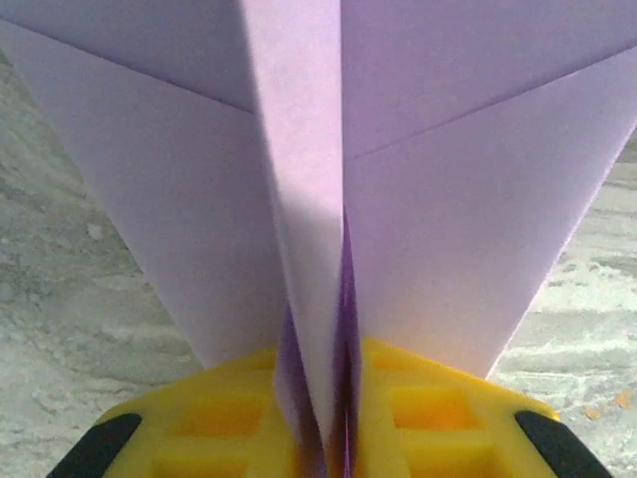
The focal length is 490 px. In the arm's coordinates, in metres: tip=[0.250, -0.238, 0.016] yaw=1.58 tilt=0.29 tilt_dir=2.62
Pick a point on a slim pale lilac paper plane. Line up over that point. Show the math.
Slim pale lilac paper plane: pixel (481, 96)
Spot straight below the gripper: (325, 364)
Gap right in the image ≈ 0.019 m
Gap up in the image ≈ 0.051 m
Image right, in the arm's axes = (cos(yaw), sin(yaw)) = (cos(1.58), sin(1.58)) = (-0.009, 1.000)
Image up, in the arm's axes = (-sin(yaw), cos(yaw)) = (-1.000, -0.009)
Move = gap right × image right + gap up × image up = 0.019 × (-0.009, 1.000) + 0.051 × (-1.000, -0.009) = (-0.051, 0.019) m
Goal = tip + move = (0.250, -0.238) + (-0.051, 0.019) = (0.199, -0.219) m
Length of the move = √((-0.051)² + 0.019²) = 0.054 m
Lined up before moving (within 0.02 m)? 0.054 ≥ 0.02, so no
